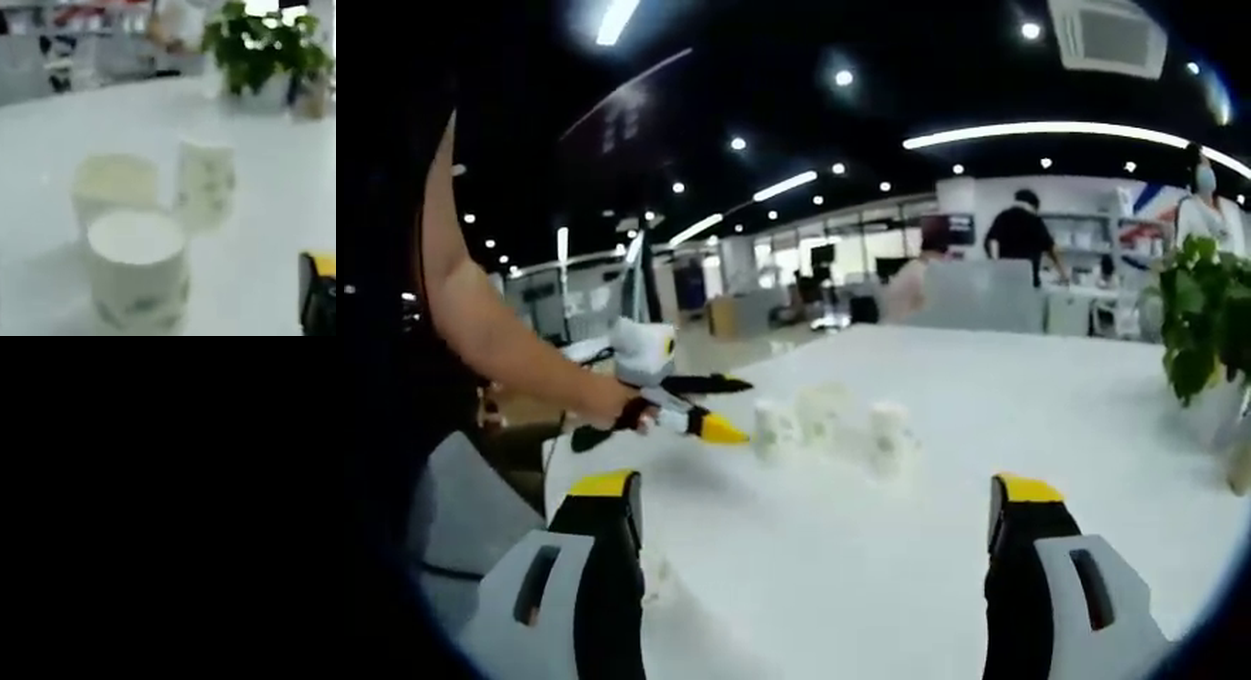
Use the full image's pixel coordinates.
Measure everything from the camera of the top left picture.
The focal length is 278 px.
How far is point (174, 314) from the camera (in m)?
0.135
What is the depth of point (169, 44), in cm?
140.4
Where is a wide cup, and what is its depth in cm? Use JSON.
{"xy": [116, 188], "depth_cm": 19.8}
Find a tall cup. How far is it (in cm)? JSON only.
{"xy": [205, 183], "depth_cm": 25.5}
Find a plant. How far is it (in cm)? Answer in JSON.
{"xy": [261, 48], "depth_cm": 61.6}
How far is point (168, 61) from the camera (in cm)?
144.8
